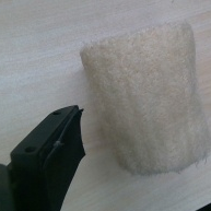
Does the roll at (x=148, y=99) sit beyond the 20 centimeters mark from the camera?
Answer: no
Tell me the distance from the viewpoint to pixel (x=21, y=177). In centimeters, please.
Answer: The camera is 7.0 centimeters from pixel (x=21, y=177).
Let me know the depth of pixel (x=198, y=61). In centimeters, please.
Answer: Approximately 18.3 centimeters.
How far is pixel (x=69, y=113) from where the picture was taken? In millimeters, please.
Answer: I'd say 93 millimeters.
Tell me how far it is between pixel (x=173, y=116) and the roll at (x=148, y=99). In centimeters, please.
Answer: Best guess: 1.6 centimeters.
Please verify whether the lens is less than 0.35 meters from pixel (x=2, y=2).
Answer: yes
